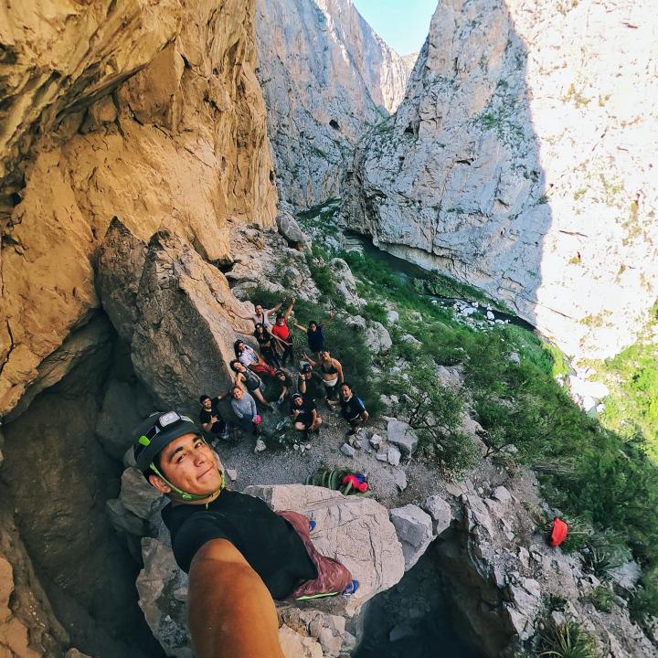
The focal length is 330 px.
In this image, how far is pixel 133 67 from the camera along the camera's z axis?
443 cm

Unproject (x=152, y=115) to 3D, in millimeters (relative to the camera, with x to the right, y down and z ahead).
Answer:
(-3576, -4315, 6746)

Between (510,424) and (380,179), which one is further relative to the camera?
(380,179)

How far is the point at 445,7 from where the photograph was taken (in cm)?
2217

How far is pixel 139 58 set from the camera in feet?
14.5

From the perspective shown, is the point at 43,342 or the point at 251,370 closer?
the point at 43,342

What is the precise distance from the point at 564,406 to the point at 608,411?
7.31m

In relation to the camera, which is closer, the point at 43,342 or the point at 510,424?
the point at 43,342

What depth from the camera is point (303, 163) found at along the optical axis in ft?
127

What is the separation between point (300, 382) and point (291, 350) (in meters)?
1.03

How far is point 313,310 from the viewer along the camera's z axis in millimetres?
8961

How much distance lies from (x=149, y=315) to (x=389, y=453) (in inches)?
178

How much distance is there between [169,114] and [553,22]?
2421cm

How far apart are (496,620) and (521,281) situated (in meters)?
19.9

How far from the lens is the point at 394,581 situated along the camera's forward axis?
12.1 ft

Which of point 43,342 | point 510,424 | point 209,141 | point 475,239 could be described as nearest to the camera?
point 43,342

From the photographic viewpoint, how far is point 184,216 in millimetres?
6902

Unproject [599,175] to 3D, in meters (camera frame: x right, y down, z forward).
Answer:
(15.12, -8.62, 18.67)

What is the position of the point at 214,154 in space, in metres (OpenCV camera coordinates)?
(-3.03, -4.60, 8.82)

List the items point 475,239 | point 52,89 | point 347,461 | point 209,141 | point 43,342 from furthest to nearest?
point 475,239 > point 209,141 > point 347,461 > point 43,342 > point 52,89

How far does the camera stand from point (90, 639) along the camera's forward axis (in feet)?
13.9

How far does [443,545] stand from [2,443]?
21.3ft

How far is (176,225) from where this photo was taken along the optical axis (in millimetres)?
6672
